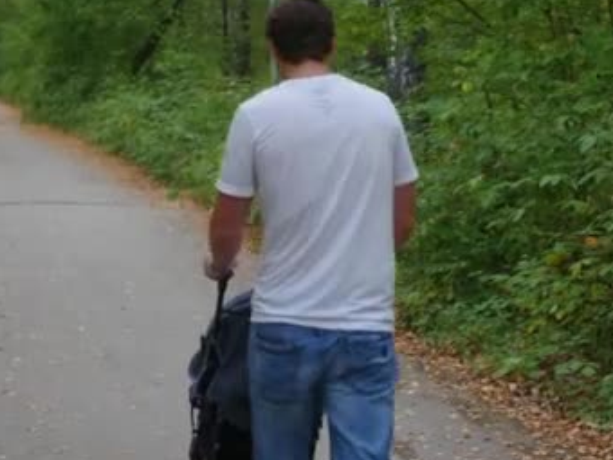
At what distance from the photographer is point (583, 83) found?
387 inches

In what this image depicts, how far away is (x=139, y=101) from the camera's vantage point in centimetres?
2631

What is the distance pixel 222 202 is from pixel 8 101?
2105 inches

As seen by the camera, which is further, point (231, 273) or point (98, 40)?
point (98, 40)

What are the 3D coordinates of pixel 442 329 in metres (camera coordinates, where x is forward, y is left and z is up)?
(10.44, -0.97, -0.71)

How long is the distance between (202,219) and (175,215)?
429 mm

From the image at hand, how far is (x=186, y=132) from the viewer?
2202 centimetres

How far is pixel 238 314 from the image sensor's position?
15.7 ft

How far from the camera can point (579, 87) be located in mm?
9872

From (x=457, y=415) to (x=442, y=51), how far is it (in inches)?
164

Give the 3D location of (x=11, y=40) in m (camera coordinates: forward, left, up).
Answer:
(40.94, 8.28, 5.31)

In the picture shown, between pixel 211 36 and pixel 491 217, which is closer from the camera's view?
pixel 491 217

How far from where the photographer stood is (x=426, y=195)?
11381 millimetres

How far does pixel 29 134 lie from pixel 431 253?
23491 mm

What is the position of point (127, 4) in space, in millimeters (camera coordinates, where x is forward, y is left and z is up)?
(31799, 3912, 4914)

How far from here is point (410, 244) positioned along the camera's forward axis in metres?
11.5

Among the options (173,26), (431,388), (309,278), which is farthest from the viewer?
(173,26)

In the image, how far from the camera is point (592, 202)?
31.7 feet

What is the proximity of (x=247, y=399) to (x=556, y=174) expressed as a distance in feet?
18.0

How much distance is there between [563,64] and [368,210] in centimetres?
644

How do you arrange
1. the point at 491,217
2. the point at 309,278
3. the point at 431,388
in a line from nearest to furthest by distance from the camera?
the point at 309,278 < the point at 431,388 < the point at 491,217

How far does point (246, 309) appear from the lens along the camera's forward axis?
4789mm

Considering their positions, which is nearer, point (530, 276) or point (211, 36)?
point (530, 276)
